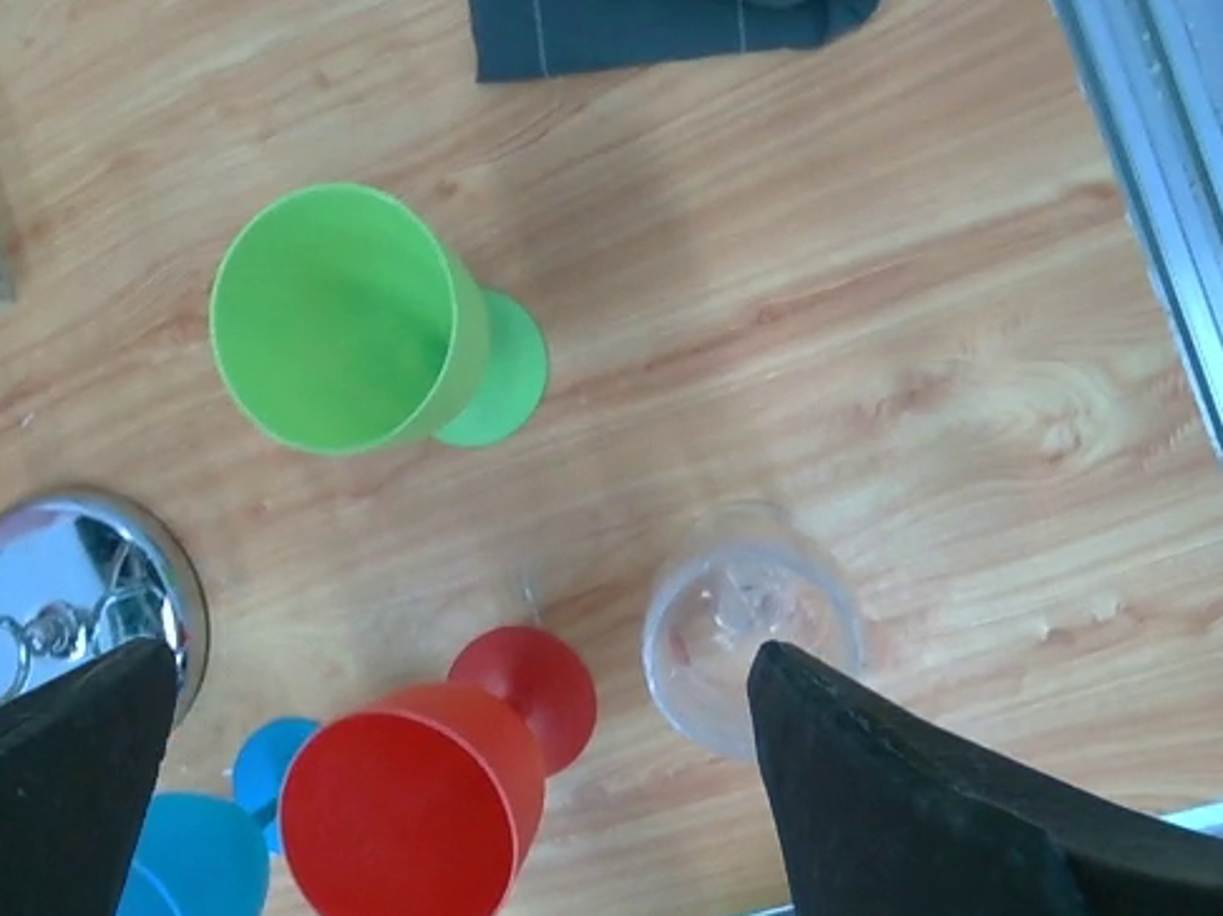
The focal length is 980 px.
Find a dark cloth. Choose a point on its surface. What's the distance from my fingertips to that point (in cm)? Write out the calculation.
Where the fingertips would meet: pixel (458, 668), depth ≈ 14.9 cm
Dark cloth: pixel (554, 6), depth ≈ 43.0 cm
Ahead = object depth - fingertip depth = 43.0 - 14.9 = 28.1 cm
Right of the fingertips ≈ 3.0 cm
Down from the fingertips ≈ -25.5 cm
Straight-line distance = sqrt(ahead^2 + right^2 + down^2) = sqrt(28.1^2 + 3.0^2 + (-25.5)^2) = 38.1 cm
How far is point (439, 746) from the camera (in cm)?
34.5
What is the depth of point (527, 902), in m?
0.48
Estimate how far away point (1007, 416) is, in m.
0.41
